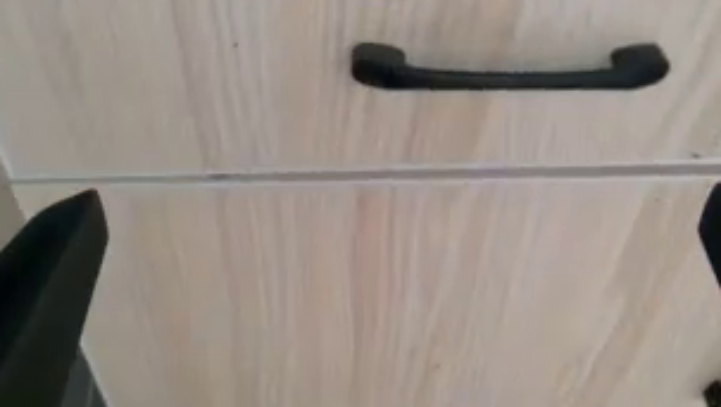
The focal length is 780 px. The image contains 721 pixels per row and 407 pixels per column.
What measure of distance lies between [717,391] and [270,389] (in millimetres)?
318

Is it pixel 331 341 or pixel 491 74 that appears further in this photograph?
pixel 331 341

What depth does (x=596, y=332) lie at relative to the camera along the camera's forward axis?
1.703 feet

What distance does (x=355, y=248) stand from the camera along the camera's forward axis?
446mm

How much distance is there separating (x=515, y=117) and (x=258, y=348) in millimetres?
238

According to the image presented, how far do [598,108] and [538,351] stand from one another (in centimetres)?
21.3

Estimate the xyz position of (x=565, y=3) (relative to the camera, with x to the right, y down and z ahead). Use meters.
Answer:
(0.084, -0.082, 0.328)

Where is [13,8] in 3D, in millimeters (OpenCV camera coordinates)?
(-134, -75, 305)

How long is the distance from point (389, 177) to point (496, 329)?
0.165 metres

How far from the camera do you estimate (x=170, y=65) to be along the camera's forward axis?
0.333m

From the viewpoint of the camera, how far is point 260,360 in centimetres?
52.1

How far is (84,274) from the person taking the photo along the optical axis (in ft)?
0.359

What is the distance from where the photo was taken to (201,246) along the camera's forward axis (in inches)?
17.06

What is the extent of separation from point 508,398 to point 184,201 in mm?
299

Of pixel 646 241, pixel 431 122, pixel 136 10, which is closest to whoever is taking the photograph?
pixel 136 10

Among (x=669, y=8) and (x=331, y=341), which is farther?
(x=331, y=341)

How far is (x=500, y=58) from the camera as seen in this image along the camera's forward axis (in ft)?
1.138

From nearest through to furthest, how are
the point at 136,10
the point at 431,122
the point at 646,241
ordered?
the point at 136,10 < the point at 431,122 < the point at 646,241

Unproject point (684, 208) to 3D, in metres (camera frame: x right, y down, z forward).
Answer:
(0.181, 0.003, 0.441)

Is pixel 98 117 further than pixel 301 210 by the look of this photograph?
No

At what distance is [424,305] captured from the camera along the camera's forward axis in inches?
19.31

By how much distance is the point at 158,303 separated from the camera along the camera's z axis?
1.548 feet
